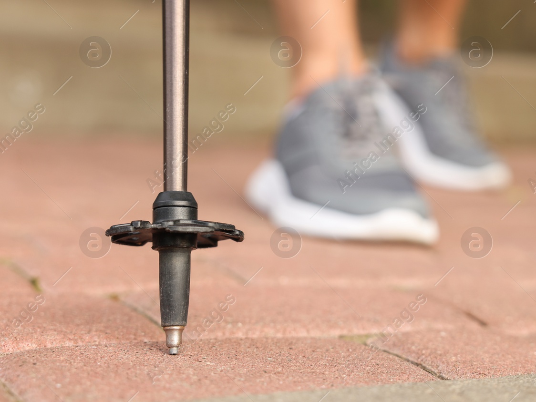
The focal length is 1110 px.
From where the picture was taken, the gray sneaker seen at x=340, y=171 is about 104.2 cm away.
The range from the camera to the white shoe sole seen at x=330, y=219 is 101.4 cm.
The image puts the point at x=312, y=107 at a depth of 107.3 cm.
